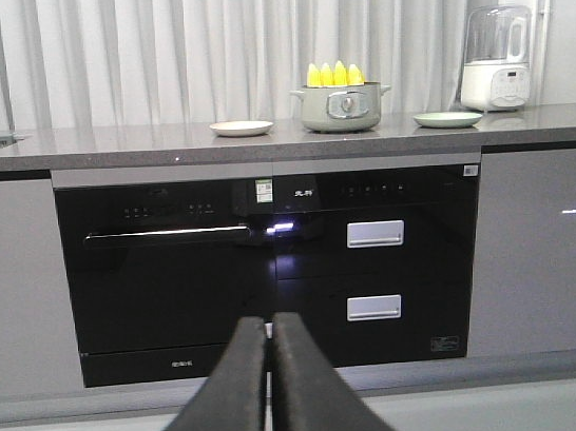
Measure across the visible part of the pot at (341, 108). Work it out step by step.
Actual span ≈ 12.3 cm
Opposite edges: (340, 86), (343, 130)
Span in pixels = √((343 - 340)² + (130 - 86)²) = 44 px
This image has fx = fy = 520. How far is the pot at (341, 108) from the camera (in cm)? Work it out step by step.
Distance from the camera = focal length · actual span / span in pixels = 520 · 12.3 / 44 = 145.4 cm
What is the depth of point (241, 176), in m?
1.437
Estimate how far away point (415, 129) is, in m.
1.552
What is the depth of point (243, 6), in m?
1.908
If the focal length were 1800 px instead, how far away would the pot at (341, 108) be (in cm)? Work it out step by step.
Distance from the camera = focal length · actual span / span in pixels = 1800 · 12.3 / 44 = 503.2 cm
